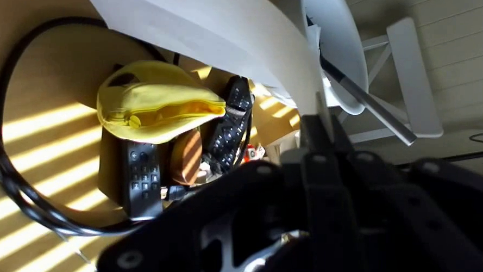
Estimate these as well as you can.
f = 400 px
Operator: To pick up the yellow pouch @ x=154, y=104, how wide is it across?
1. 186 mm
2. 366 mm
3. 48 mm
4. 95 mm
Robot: 4
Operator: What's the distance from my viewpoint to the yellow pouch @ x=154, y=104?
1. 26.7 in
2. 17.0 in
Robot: 2
